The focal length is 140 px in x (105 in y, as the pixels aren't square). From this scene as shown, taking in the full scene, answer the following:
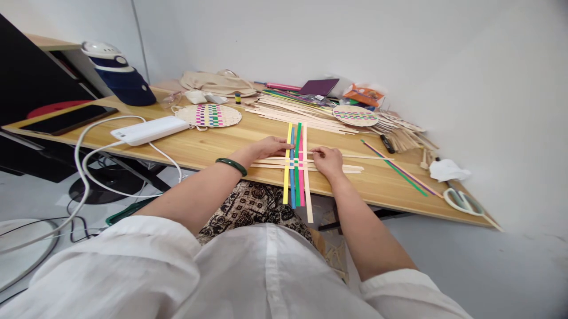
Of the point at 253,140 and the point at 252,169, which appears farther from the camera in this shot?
the point at 253,140

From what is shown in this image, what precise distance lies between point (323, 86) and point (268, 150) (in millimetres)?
597

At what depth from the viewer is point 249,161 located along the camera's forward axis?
29.1 centimetres

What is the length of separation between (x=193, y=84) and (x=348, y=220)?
34.05 inches

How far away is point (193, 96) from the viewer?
48.4 cm

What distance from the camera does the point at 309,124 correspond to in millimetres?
541

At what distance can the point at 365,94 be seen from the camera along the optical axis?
632mm

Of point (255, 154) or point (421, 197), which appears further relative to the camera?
point (421, 197)

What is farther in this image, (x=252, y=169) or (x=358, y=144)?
(x=358, y=144)

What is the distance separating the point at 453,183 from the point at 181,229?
70.1 cm

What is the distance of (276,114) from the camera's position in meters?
0.543

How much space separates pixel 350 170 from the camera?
0.399 metres

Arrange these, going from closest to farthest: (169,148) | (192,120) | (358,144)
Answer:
1. (169,148)
2. (192,120)
3. (358,144)

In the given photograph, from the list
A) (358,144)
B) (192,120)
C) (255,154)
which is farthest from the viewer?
(358,144)

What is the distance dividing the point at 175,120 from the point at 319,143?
0.446 m

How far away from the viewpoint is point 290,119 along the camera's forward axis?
537 mm

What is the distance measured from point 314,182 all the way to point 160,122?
0.454 metres

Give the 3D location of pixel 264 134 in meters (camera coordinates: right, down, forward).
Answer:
(-0.056, -0.106, 0.443)

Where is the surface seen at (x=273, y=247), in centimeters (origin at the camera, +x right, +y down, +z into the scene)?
(-1.8, 24.4, 29.4)

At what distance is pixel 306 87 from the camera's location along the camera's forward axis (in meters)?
0.723

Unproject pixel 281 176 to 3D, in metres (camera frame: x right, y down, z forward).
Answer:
(-0.003, 0.054, 0.340)

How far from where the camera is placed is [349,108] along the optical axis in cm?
62.3

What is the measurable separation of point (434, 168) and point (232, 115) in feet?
2.288
